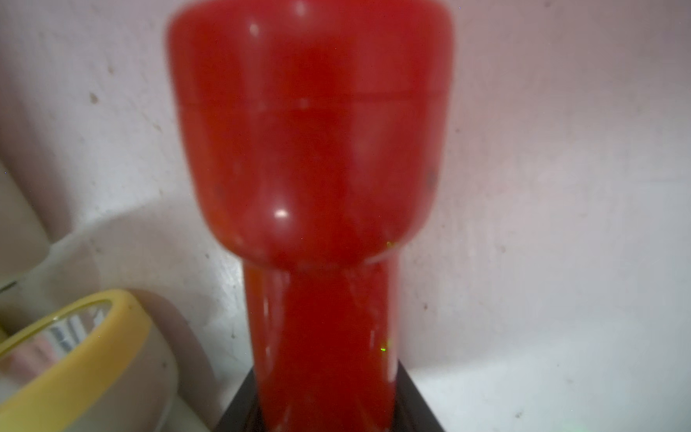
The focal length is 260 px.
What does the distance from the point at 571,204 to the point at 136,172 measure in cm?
12.9

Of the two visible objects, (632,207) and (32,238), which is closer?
(32,238)

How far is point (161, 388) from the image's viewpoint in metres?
0.069

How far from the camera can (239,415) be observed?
68mm

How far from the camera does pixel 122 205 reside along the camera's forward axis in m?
0.072

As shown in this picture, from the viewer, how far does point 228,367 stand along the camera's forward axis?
0.094 m

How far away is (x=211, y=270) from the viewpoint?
0.082 meters

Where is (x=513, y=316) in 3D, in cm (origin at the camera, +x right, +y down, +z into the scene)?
(5.9, 3.3, 9.7)

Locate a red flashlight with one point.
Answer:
[313,144]

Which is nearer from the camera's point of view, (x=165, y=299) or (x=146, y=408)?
(x=146, y=408)

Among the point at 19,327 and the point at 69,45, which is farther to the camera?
the point at 19,327

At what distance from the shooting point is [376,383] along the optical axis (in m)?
0.066

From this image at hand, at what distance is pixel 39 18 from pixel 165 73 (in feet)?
0.096

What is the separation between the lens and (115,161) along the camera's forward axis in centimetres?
6.8

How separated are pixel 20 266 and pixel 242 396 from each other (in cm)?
6.4

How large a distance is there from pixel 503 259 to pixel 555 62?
2.11 inches

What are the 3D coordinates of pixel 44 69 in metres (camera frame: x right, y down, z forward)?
(-0.075, -0.034, 0.060)

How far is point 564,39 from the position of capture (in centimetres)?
7.0
